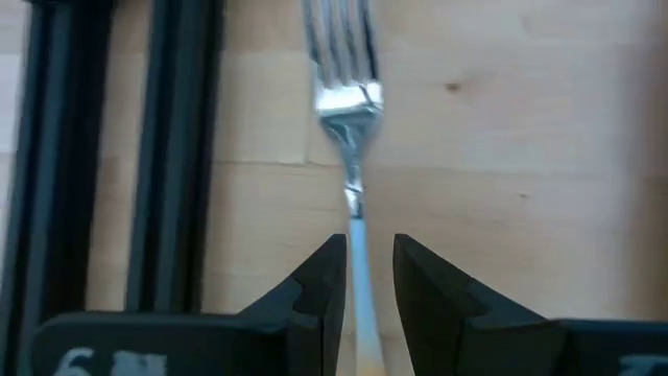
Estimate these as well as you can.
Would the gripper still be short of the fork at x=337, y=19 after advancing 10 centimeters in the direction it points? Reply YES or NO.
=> NO
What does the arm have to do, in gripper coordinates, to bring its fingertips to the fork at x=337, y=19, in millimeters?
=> The gripper should go 10 millimeters left, 75 millimeters up and 61 millimeters forward.
